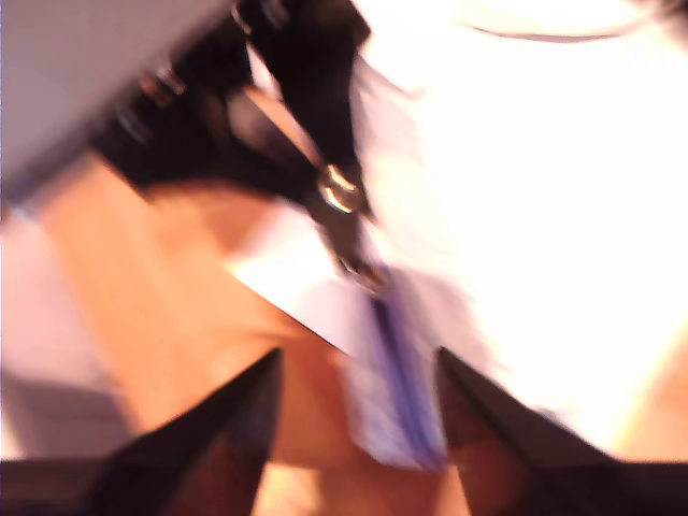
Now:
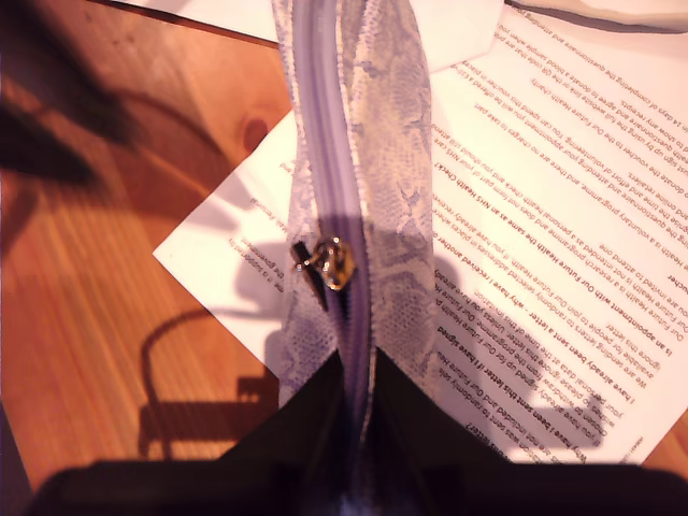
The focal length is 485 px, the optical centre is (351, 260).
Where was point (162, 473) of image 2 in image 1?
on the gripper
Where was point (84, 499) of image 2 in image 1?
on the gripper
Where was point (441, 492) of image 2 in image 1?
on the gripper
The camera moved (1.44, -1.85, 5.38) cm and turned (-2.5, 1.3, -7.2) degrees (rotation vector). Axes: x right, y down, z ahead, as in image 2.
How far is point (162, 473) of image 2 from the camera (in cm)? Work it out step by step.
In image 1: it moves with the camera, so can't triangulate
Depth ≈ 5.5 cm
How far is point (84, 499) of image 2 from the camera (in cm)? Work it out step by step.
In image 1: it moves with the camera, so can't triangulate
Depth ≈ 5.2 cm
